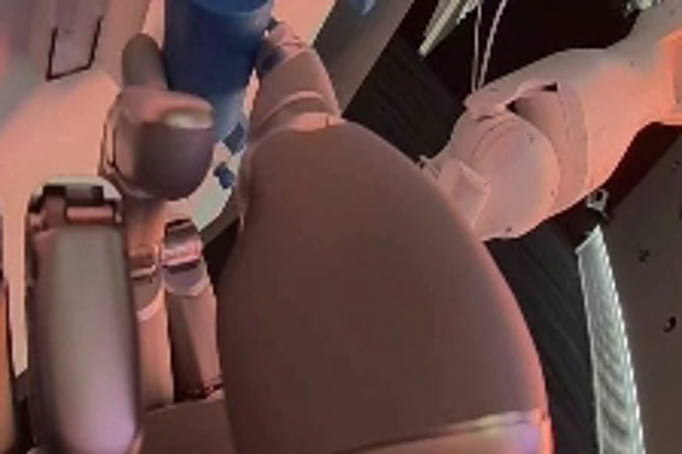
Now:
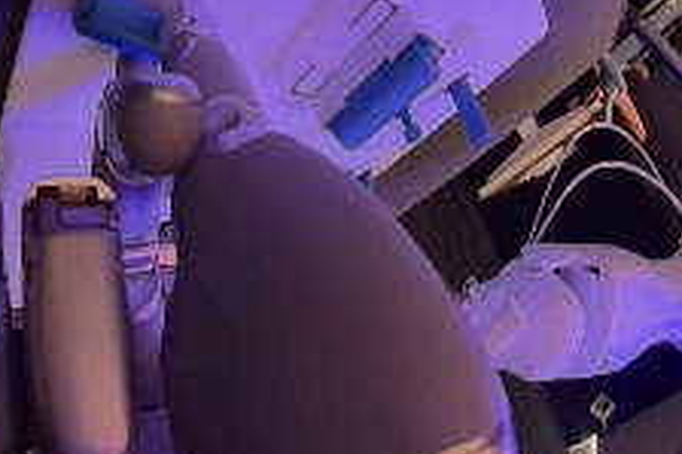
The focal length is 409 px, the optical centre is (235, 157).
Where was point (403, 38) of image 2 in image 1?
out of view
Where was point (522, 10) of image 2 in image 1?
out of view
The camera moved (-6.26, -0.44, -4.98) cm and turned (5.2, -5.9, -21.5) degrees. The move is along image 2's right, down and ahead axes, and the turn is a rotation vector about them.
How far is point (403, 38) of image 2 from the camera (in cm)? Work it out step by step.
In image 1: out of view, so can't triangulate
Depth by eye ≈ 17.2 cm
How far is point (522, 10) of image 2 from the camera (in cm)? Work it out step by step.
In image 1: out of view, so can't triangulate
Depth by eye ≈ 24.7 cm
